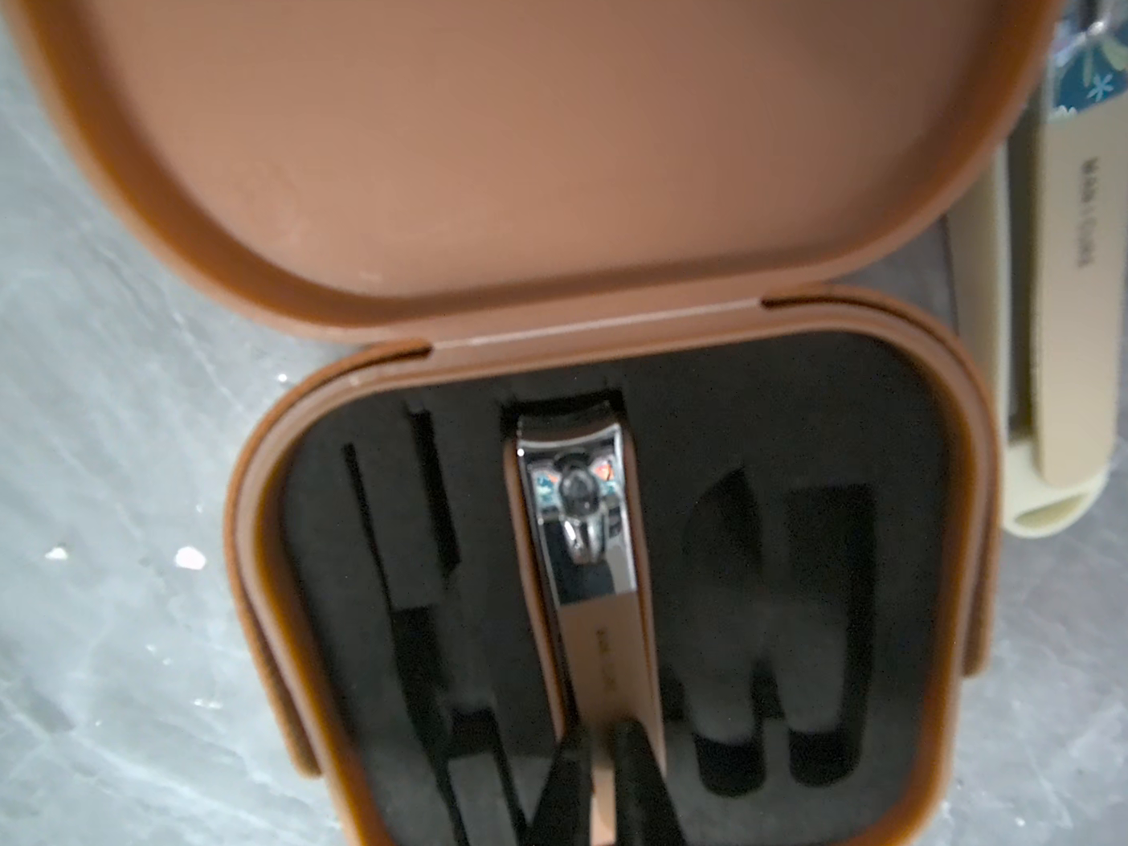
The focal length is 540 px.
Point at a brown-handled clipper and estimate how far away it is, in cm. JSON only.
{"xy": [577, 449], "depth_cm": 7.7}
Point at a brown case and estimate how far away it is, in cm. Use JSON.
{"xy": [480, 174], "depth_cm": 6.7}
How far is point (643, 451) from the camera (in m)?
0.080
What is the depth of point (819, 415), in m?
0.079
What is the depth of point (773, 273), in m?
0.071
